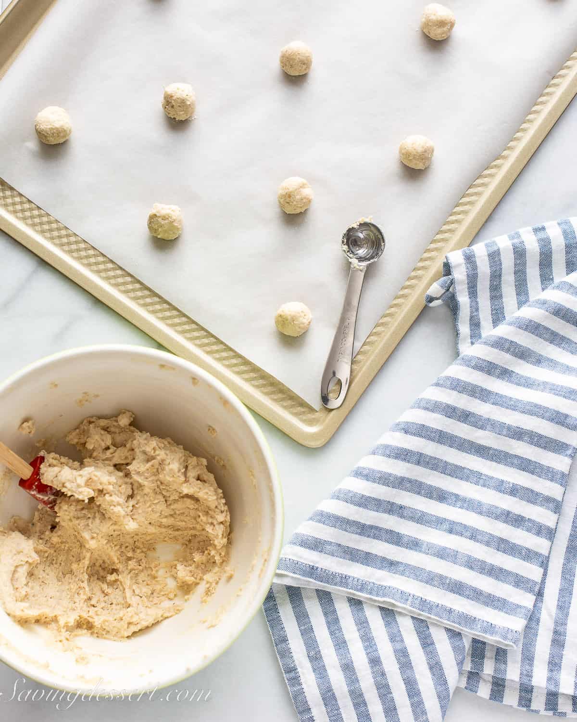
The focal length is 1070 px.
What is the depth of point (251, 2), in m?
0.748
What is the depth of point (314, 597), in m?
0.688
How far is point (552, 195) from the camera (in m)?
0.747
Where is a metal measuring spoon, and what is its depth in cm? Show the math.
Position in the image: (342, 346)
Endpoints: (330, 407), (368, 221)
Size in the image = sqrt((368 - 330)^2 + (407 - 221)^2) = 190 px
True size ≈ 12.8 cm
Depth = focal length * true size / size in the image = 1070 * 12.8 / 190 = 72.1 cm
